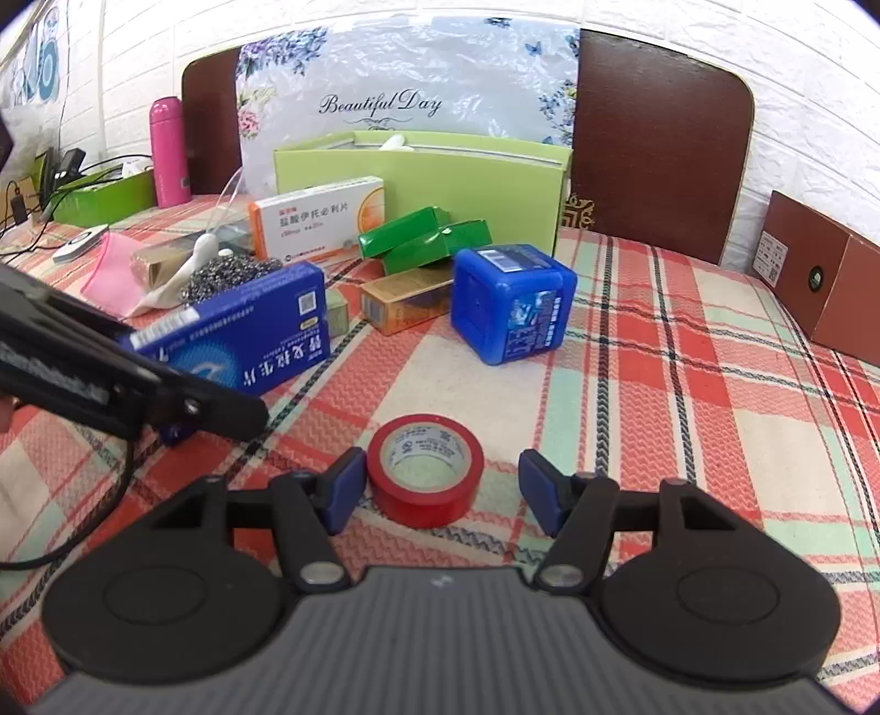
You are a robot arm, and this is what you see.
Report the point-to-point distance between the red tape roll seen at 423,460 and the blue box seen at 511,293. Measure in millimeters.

96 millimeters

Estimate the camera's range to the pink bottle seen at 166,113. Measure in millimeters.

462 millimeters

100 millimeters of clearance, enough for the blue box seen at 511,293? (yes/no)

yes

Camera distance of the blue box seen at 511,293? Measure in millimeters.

209 millimeters

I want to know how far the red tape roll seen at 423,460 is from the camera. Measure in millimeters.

176 millimeters

